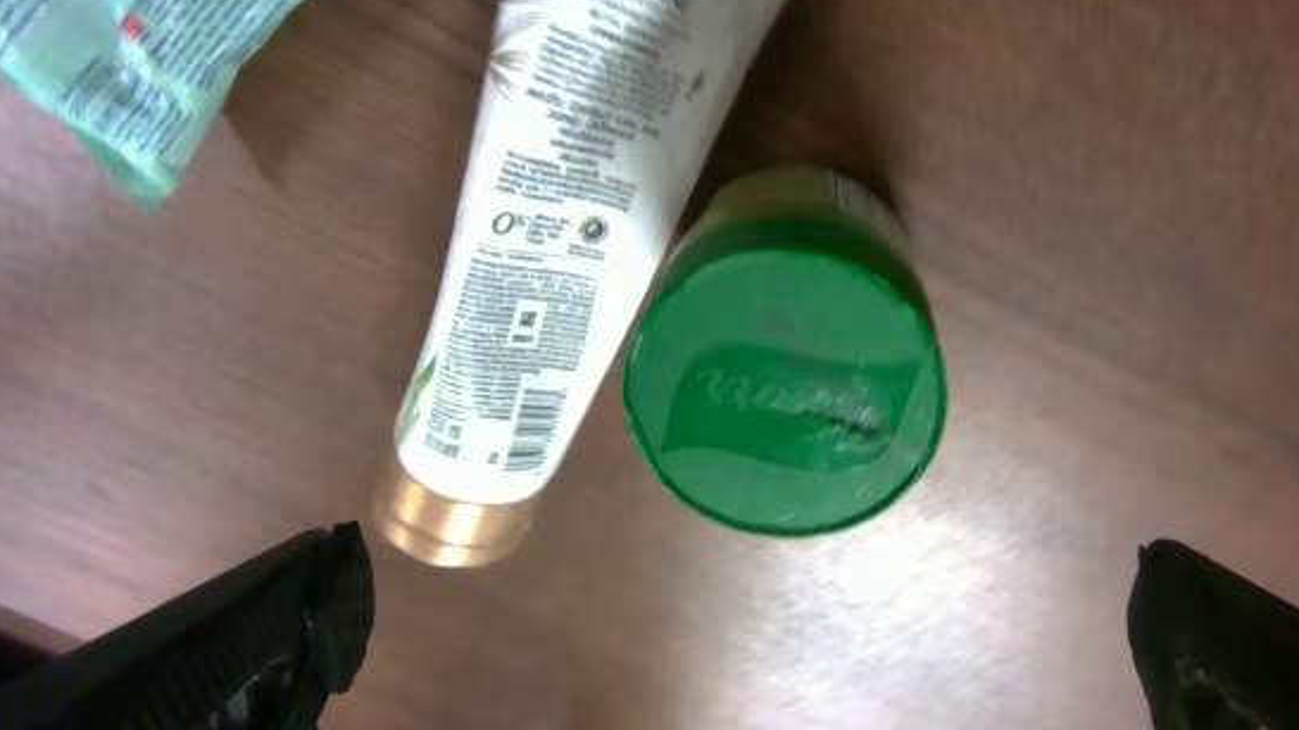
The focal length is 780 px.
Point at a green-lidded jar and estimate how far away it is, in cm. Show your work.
Position in the image: (788, 393)
Edge pixels: (623, 397), (929, 316)
Apparent span = √((929 - 623)² + (397 - 316)²) = 317 px
Physical span ≈ 6.4 cm
Depth = focal length × physical span / apparent span = 780 × 6.4 / 317 = 15.7 cm
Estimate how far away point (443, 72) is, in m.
0.22
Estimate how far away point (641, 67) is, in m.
0.19
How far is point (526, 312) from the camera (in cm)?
20.4
